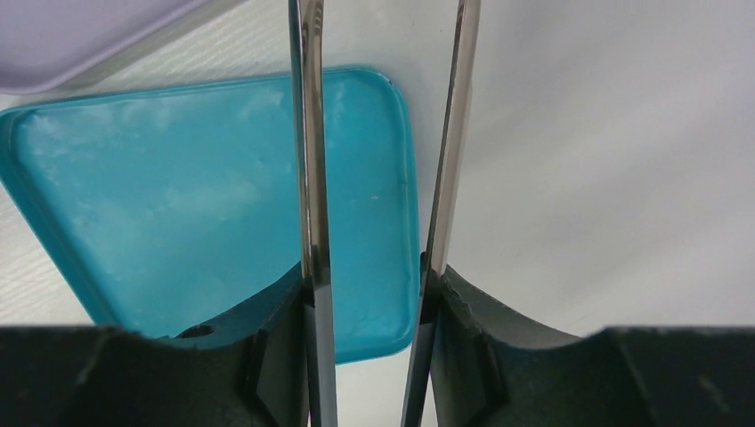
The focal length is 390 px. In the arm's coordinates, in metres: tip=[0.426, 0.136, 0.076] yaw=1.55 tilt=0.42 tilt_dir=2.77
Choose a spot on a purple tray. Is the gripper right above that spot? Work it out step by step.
Purple tray: at (61, 35)
Spot straight below the gripper: (354, 190)
Offset right in the picture ≈ -0.117 m
Offset up in the picture ≈ 0.076 m
Picture right, in the arm's axes = (cos(yaw), sin(yaw)) = (cos(1.55), sin(1.55)) = (0.021, 1.000)
Picture up, in the arm's axes = (-sin(yaw), cos(yaw)) = (-1.000, 0.021)
Move = offset right × picture right + offset up × picture up = -0.117 × (0.021, 1.000) + 0.076 × (-1.000, 0.021) = (-0.078, -0.115) m
New position = tip + move = (0.426, 0.136) + (-0.078, -0.115) = (0.348, 0.021) m
Length of the move = √((-0.078)² + (-0.115)²) = 0.139 m
Lined up (within 0.02 m)? 0.139 ≥ 0.02, so no
